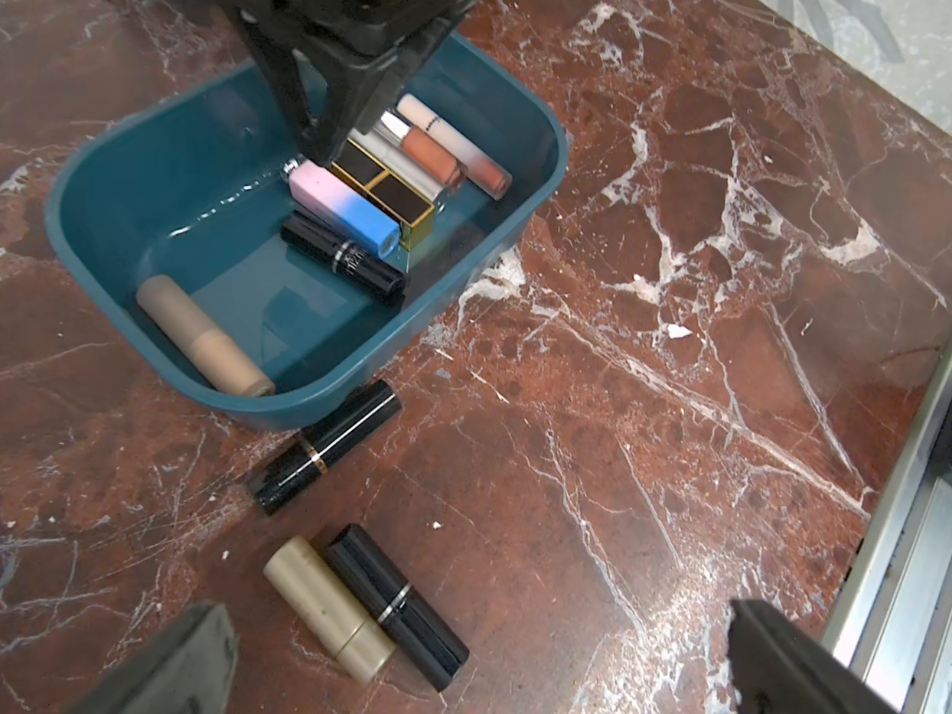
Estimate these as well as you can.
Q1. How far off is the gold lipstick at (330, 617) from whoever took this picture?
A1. 21.9 cm

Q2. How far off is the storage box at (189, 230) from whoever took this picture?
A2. 30.1 cm

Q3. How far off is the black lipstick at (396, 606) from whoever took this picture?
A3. 22.5 cm

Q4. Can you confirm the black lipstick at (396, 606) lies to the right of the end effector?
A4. Nope

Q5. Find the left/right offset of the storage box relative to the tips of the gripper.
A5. 16.7 cm to the left

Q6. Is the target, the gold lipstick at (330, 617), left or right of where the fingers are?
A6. Left

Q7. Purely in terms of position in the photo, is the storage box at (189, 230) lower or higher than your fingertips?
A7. Higher

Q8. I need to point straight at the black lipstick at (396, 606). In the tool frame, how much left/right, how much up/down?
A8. 3.4 cm to the left / 11.2 cm down

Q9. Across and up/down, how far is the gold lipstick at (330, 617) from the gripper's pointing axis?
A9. 6.2 cm to the left / 11.1 cm down

